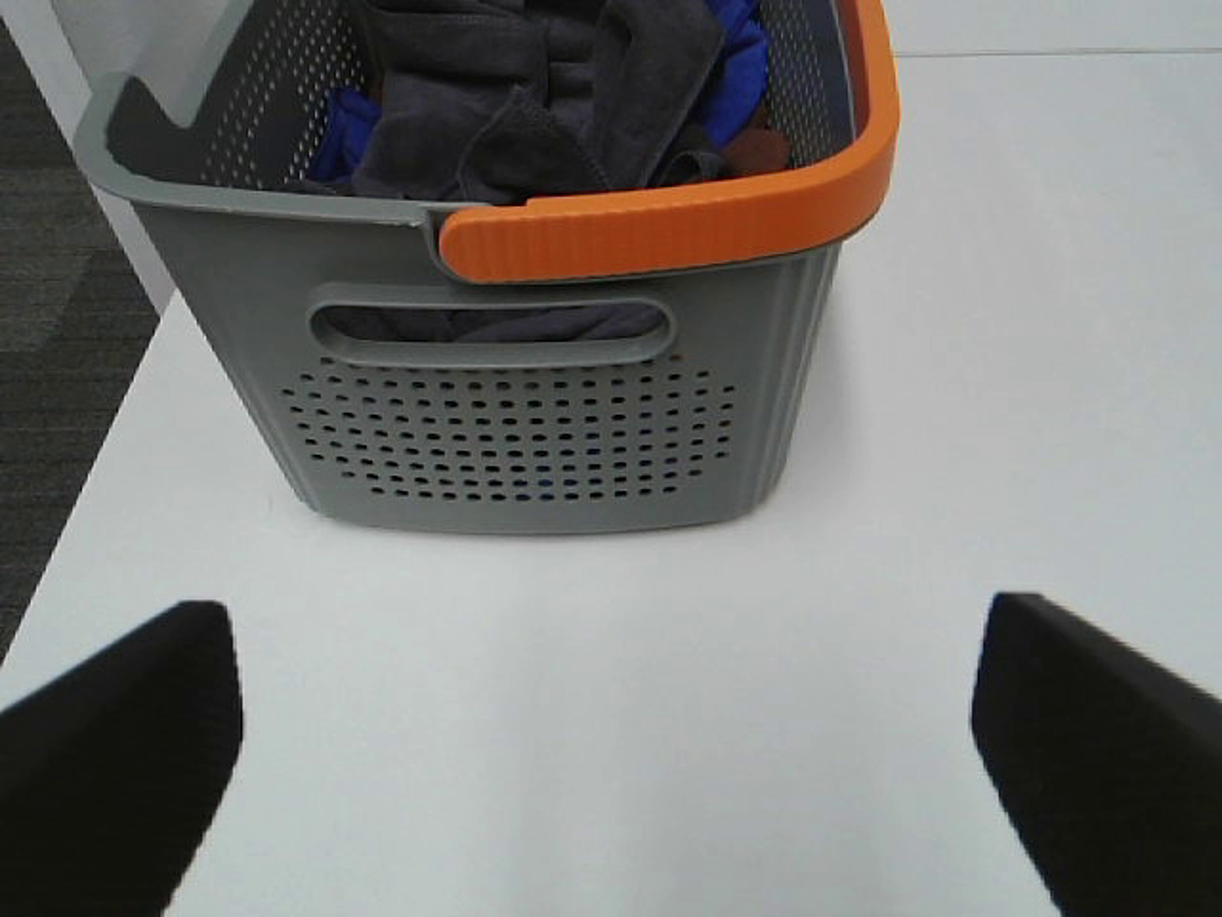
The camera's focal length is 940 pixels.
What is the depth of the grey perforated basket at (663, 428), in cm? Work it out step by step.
True size: about 28.6 cm
Edge pixels: (78, 131), (778, 477)
Size in pixels = sqrt((778 - 78)^2 + (477 - 131)^2) = 781 px
Depth = focal length * true size / size in pixels = 940 * 28.6 / 781 = 34.4 cm
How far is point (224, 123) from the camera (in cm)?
39.7
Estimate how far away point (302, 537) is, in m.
0.43
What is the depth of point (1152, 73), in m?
0.66
